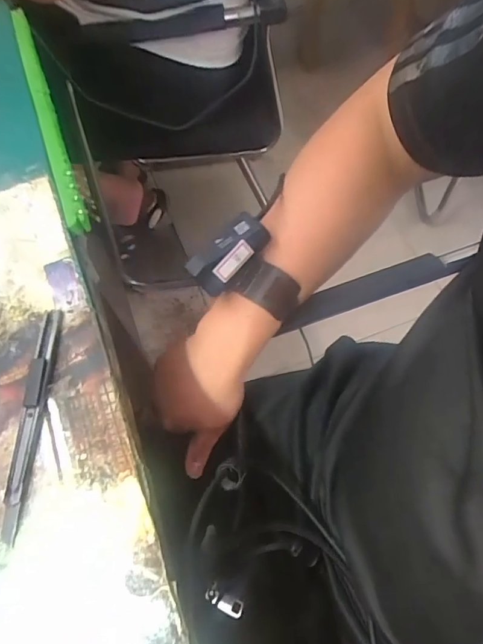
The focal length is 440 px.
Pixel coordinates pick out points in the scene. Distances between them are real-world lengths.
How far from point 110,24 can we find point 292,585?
78.5cm

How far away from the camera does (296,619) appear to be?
1.139ft

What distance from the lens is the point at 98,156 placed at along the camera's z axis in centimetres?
92.1

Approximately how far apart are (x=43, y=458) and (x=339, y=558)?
0.796ft

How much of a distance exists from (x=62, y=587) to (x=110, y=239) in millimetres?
962

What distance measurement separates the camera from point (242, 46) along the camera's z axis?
2.655ft

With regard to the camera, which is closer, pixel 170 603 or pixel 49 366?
pixel 170 603

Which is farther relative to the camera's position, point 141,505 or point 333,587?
point 333,587

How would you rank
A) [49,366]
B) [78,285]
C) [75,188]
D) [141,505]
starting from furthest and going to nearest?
[75,188]
[78,285]
[49,366]
[141,505]

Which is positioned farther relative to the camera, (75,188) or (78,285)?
(75,188)

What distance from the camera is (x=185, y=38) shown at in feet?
2.40

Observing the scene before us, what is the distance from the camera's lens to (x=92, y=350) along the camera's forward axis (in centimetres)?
29.4

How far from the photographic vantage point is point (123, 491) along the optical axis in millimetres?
241

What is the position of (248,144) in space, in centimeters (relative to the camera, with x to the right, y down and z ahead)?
(1.7, -39.5, 106.6)

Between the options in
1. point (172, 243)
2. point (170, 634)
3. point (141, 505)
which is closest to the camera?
point (170, 634)

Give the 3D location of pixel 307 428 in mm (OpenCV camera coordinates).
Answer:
(65, 109, 427)

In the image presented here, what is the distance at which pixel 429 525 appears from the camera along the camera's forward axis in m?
0.23

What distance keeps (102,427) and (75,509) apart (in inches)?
1.92

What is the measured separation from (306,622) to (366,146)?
39.8 cm

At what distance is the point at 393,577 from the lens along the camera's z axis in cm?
26.9

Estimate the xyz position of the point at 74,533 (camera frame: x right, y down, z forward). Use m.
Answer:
(-0.091, 0.117, 0.232)

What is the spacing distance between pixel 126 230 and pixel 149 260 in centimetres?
10.7

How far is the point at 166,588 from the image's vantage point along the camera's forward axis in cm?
21.2
